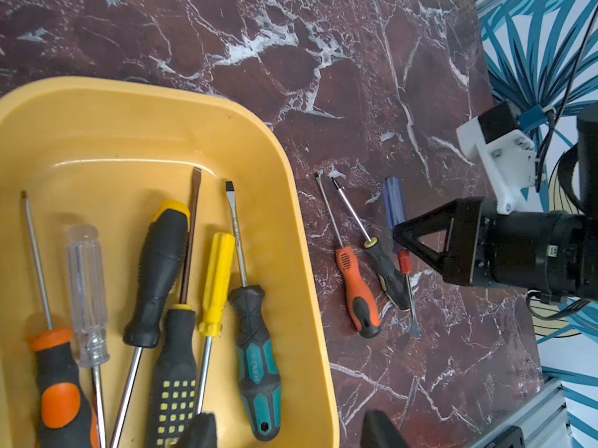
> Can you tell how far the point at 299,175 is from the camera in m? Just the number.
0.321
> Work out how far the point at 238,23 is from the camera's viewpoint. Answer in m. Just the number.
0.310
> camera to the point at 50,313 distance pls
Answer in m. Just the number.
0.179
> Please compare the point at 526,3 and the point at 142,315 and say which is nearer to the camera.
point at 142,315
> Compare the depth of the point at 454,371 and the point at 175,111; which is closer to the camera?
point at 175,111
> Give me the direct distance from the point at 175,111 to the point at 526,3. Answer in m. Just the number.
0.803
> what is distance between the point at 50,313 and the point at 299,175
Answer in m. Just the number.
0.217
